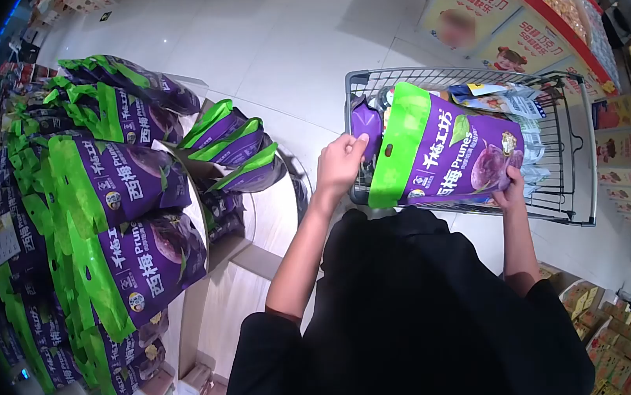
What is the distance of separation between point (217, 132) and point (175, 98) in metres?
0.154

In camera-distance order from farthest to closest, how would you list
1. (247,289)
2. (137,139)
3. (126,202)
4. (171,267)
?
(247,289) > (137,139) > (171,267) > (126,202)

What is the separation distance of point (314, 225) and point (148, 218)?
0.289 meters

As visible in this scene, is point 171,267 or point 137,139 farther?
point 137,139

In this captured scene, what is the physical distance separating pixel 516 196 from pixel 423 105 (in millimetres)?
279

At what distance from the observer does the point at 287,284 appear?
0.378 metres

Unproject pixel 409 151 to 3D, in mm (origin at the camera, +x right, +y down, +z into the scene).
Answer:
(135, -67, 326)

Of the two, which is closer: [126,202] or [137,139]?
[126,202]

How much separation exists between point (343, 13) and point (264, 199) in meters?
1.268

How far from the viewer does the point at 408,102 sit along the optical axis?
284 mm

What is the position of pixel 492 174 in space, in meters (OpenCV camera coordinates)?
(0.306, -0.040, 0.335)

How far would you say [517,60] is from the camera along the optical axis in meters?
0.851

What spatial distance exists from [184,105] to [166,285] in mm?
446

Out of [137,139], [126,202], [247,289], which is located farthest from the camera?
[247,289]

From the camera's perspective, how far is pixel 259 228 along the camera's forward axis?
808 mm

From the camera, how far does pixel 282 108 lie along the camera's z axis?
1.284 metres

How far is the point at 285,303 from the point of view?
37.0cm

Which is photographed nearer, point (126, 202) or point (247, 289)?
point (126, 202)

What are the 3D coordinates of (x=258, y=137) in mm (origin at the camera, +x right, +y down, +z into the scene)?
(-148, -155, 601)

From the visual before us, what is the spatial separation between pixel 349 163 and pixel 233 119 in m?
0.377

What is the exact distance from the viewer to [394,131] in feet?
1.041

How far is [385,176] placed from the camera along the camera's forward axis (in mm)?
360

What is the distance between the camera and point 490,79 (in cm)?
52.4
